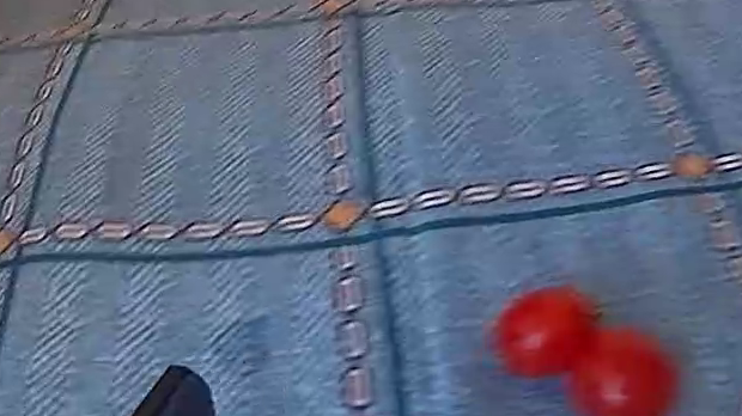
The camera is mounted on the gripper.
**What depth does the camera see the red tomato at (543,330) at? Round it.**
About 19 cm.

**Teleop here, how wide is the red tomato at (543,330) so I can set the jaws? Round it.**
About 3 cm.

